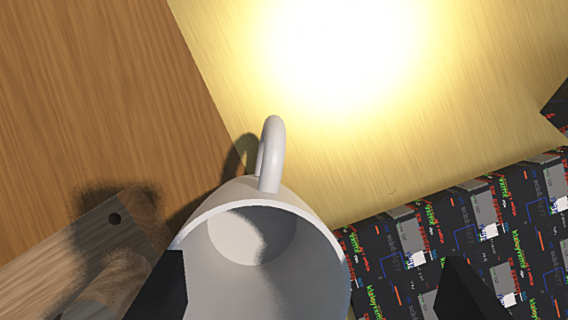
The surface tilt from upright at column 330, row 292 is 2 deg.
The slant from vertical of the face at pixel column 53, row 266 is 90 deg.
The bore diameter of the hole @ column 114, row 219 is 7 mm.
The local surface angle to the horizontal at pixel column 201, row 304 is 87 deg.
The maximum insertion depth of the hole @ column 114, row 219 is 14 mm.
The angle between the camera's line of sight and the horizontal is 81 deg.
